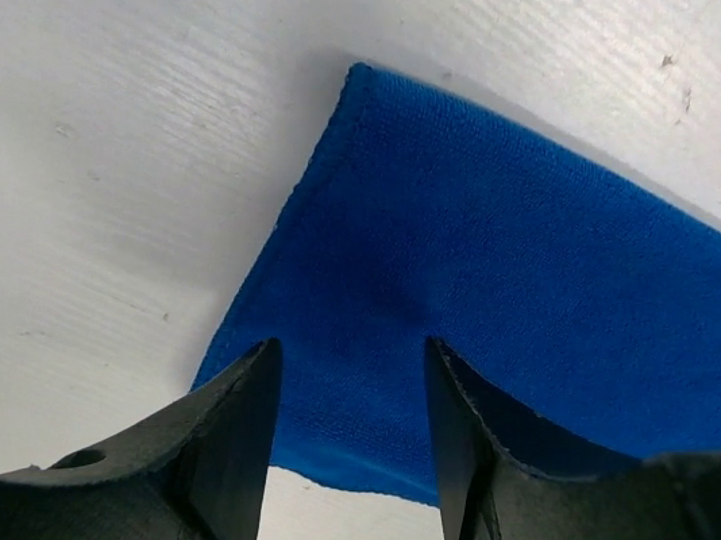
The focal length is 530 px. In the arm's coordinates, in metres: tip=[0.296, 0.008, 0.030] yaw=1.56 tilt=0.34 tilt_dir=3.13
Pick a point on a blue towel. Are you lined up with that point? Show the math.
Blue towel: at (435, 219)
Going straight down, the gripper lands at: (355, 308)
Gap right in the picture ≈ 0.023 m
Gap up in the picture ≈ 0.030 m
Picture right, in the arm's axes = (cos(yaw), sin(yaw)) = (cos(1.56), sin(1.56)) = (0.011, 1.000)
Picture up, in the arm's axes = (-sin(yaw), cos(yaw)) = (-1.000, 0.011)
Move = gap right · picture right + gap up · picture up = 0.023 · (0.011, 1.000) + 0.030 · (-1.000, 0.011) = (-0.030, 0.023) m
Target = tip + move = (0.296, 0.008) + (-0.030, 0.023) = (0.266, 0.031) m
Distance to move = √((-0.030)² + 0.023²) = 0.038 m
Lined up (within 0.02 m)? 0.038 ≥ 0.02, so no
